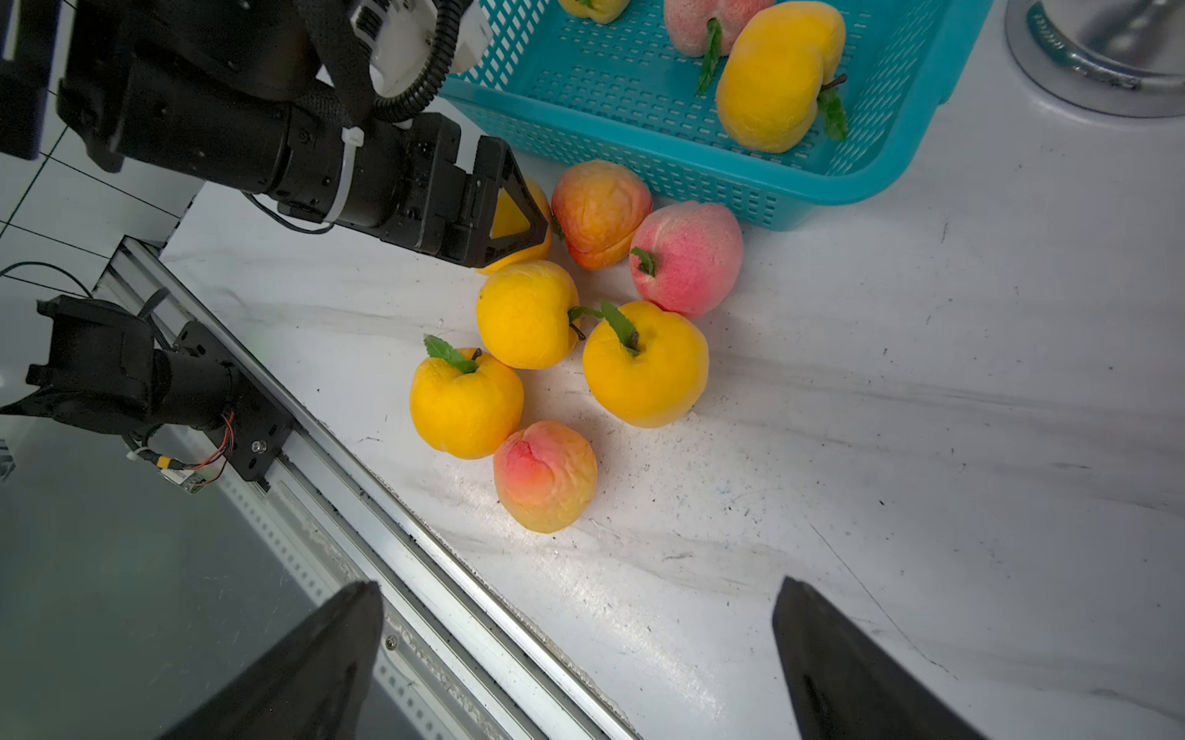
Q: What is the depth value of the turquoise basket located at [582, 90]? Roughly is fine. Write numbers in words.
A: Thirty-nine centimetres.
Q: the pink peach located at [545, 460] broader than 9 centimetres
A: No.
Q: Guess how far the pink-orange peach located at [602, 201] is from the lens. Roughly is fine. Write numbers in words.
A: Twenty-eight centimetres.
